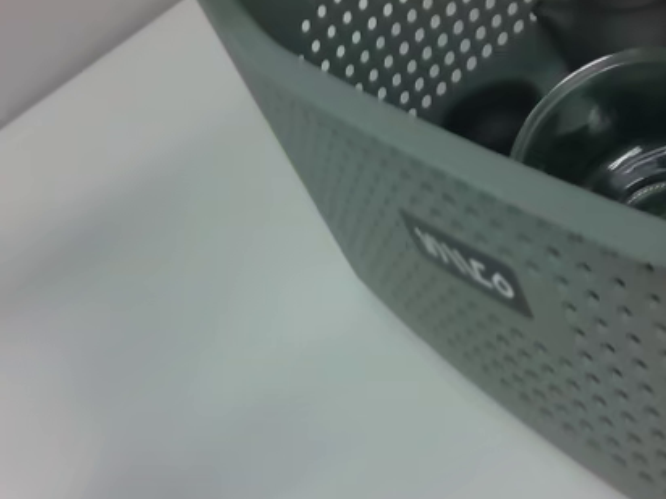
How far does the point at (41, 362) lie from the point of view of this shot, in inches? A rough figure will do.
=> 20 inches
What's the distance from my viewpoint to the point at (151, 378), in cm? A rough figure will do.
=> 47 centimeters
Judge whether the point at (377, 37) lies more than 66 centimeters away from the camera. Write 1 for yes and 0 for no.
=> 0
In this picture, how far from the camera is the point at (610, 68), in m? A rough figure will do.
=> 0.34 meters
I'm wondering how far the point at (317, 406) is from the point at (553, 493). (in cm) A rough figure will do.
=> 11 centimeters
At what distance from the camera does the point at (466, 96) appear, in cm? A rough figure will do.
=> 48 centimeters
